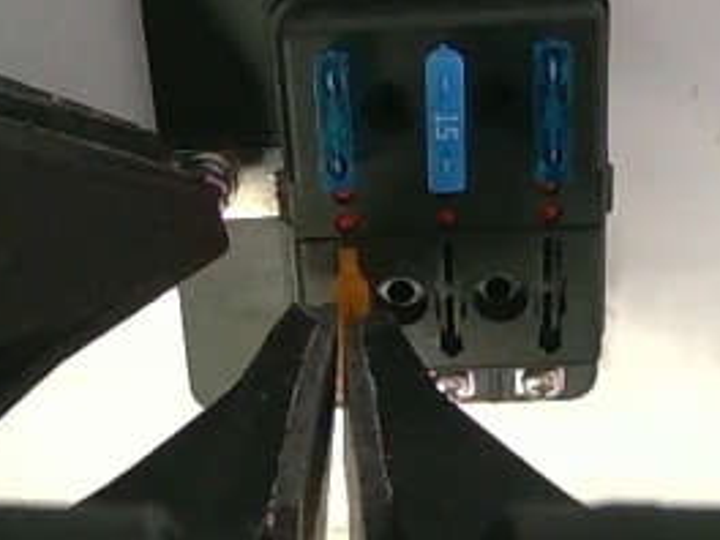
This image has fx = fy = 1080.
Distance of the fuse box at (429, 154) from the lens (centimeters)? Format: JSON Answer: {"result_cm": 15.6}
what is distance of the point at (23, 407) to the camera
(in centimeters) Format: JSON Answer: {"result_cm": 20.4}
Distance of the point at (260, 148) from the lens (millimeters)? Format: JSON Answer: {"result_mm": 174}
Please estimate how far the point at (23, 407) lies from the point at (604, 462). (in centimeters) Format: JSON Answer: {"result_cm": 10.9}
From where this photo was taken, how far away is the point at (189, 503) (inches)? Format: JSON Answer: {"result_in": 3.1}
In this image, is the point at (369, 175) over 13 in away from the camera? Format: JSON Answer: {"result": false}
